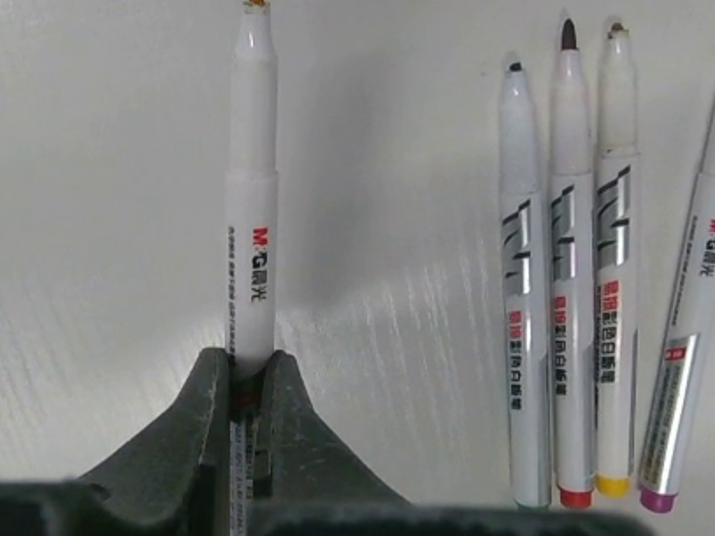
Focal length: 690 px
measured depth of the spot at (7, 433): 18 cm
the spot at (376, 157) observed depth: 17 cm
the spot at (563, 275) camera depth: 18 cm
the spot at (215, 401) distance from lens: 11 cm
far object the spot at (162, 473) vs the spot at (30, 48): the spot at (30, 48)
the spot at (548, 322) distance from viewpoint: 19 cm
